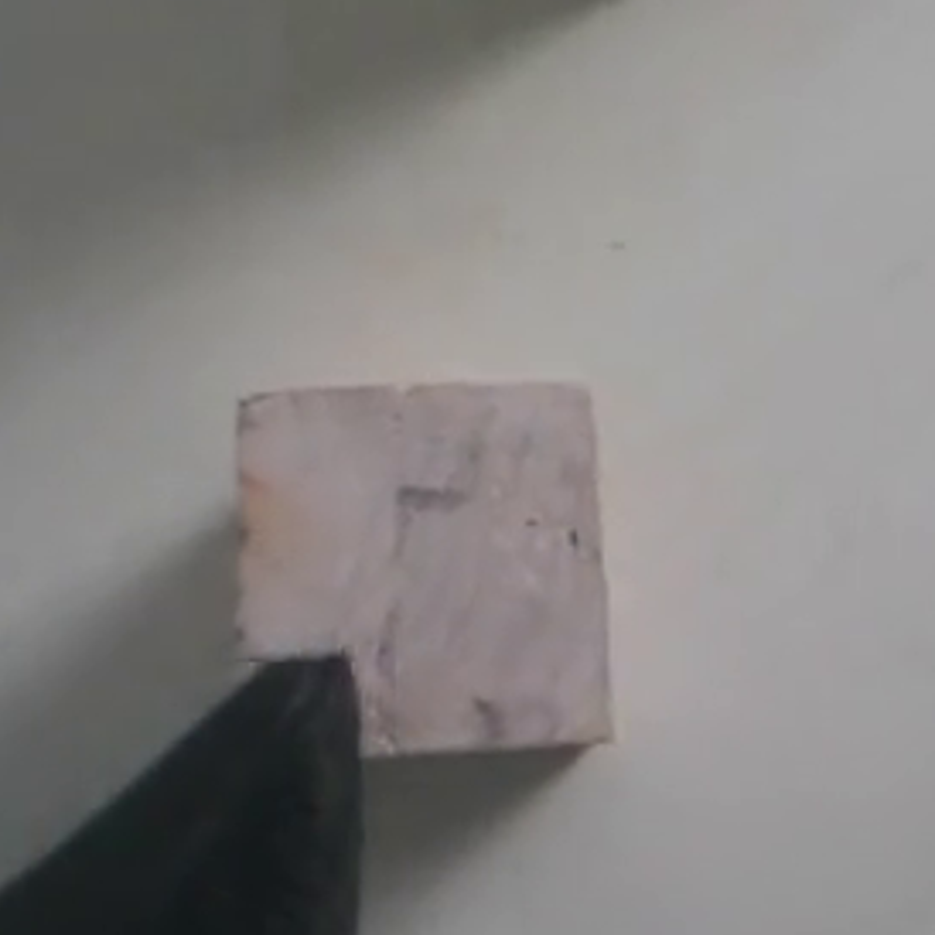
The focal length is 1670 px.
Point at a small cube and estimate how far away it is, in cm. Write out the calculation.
Location: (418, 520)
Edges: (416, 387), (427, 752)
Span in pixels = sqrt((427 - 416)^2 + (752 - 387)^2) = 365 px
True span: about 3.9 cm
Distance from the camera = focal length * true span / span in pixels = 1670 * 3.9 / 365 = 17.8 cm
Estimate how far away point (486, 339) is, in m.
0.226
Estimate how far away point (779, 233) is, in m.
0.233
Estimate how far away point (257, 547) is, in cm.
17.7
